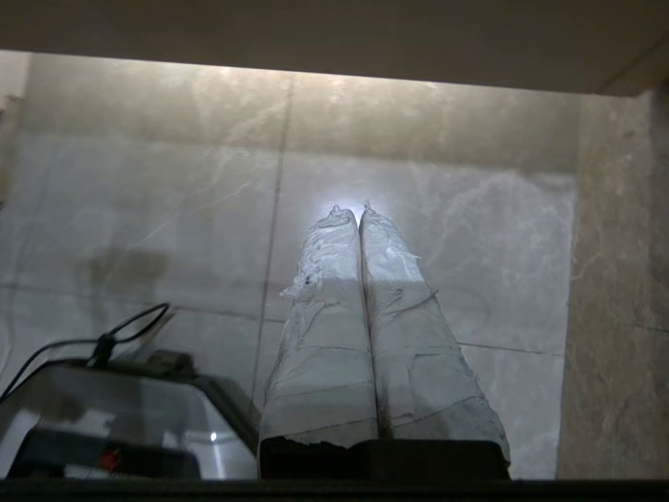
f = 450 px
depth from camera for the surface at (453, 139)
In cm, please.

That's 89.5 cm.

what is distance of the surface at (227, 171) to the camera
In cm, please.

The depth is 90.9 cm.

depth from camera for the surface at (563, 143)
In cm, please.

It's about 88.6 cm away.

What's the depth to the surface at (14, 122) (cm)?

93.1 cm from the camera.

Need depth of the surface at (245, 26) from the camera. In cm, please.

Close to 58.7 cm.

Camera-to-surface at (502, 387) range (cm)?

I'd say 85.1 cm.

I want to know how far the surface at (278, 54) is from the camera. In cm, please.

Looks like 65.5 cm.

